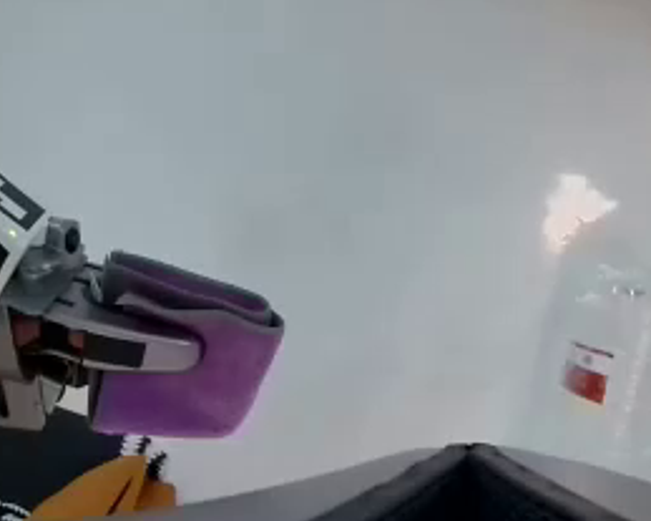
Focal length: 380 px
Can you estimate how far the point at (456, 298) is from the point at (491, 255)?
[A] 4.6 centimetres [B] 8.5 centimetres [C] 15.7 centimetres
[C] 15.7 centimetres
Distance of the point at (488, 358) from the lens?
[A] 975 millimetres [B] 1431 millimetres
[A] 975 millimetres
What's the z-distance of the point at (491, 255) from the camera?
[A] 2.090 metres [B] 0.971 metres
[B] 0.971 metres
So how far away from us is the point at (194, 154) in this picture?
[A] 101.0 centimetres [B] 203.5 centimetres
[A] 101.0 centimetres
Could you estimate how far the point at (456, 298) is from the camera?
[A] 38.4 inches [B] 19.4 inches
[A] 38.4 inches
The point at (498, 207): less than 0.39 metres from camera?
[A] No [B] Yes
[A] No
